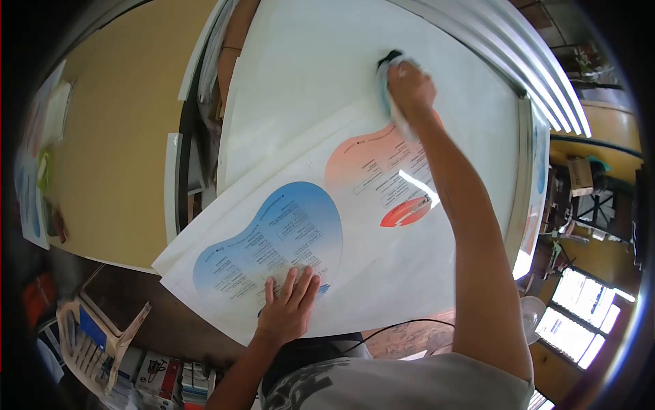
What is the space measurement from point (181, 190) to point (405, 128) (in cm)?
46.2

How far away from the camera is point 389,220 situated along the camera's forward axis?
0.406 metres

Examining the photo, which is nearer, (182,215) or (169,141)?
(169,141)

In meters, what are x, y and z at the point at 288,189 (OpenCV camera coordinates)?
(-0.069, -0.044, 0.338)

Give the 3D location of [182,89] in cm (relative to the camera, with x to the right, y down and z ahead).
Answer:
(-28.6, -24.1, 26.9)

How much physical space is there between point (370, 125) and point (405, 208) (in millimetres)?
178

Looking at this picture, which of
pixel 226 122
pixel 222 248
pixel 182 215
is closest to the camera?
pixel 226 122

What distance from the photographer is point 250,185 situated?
0.319 meters

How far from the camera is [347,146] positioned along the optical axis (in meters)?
0.349

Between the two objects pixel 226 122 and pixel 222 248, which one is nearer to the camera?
pixel 226 122

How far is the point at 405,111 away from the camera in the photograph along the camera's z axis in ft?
1.067

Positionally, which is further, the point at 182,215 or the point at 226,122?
the point at 182,215

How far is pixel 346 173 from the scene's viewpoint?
1.186 feet

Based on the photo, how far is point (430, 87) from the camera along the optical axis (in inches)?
11.81

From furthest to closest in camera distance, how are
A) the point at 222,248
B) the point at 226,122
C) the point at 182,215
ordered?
the point at 182,215 > the point at 222,248 > the point at 226,122

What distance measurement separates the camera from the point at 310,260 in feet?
1.238

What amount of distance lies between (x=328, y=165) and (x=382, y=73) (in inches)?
8.40

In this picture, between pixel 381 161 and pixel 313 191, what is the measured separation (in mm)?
140

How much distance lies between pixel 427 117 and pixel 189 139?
1.552 ft

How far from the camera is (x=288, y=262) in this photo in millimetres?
365

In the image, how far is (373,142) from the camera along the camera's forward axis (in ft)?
1.185

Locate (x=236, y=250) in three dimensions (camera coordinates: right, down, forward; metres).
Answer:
(-0.163, 0.059, 0.332)

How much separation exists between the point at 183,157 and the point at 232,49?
0.839 ft
